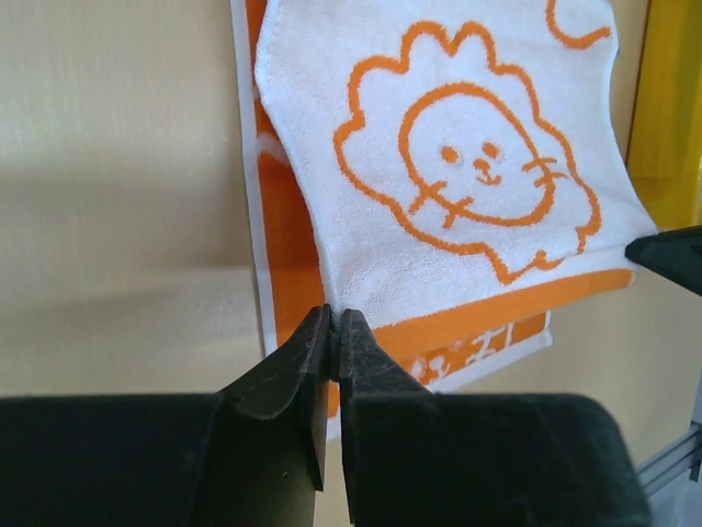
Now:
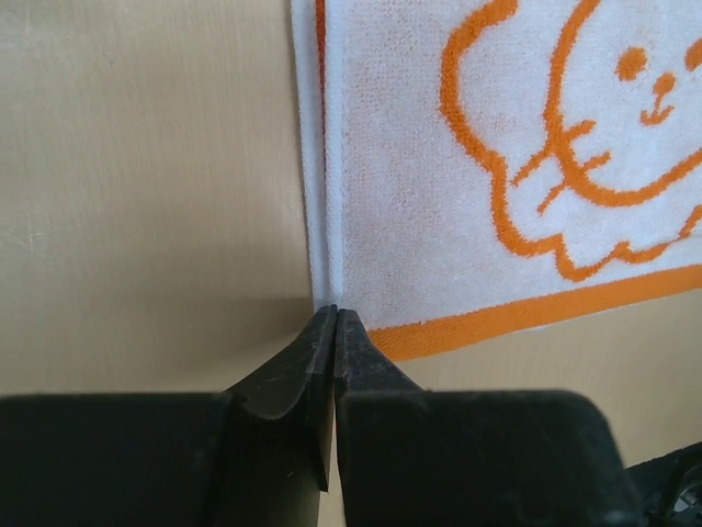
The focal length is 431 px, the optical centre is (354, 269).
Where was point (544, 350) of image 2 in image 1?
hidden
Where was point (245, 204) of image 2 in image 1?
hidden
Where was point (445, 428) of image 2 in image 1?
on the gripper
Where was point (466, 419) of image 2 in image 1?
on the gripper
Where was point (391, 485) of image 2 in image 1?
on the gripper
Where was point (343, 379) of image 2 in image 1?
on the gripper
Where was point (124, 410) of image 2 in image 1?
on the gripper
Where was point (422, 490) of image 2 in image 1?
on the gripper
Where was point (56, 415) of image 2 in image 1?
on the gripper
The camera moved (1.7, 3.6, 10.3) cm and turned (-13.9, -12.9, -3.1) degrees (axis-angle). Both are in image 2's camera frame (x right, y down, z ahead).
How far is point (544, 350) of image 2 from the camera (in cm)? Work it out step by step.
Match in image 1: hidden, so can't triangulate
Estimated depth ≈ 20.9 cm
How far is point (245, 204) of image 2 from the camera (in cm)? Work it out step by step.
Match in image 1: hidden, so can't triangulate
Estimated depth ≈ 12.8 cm
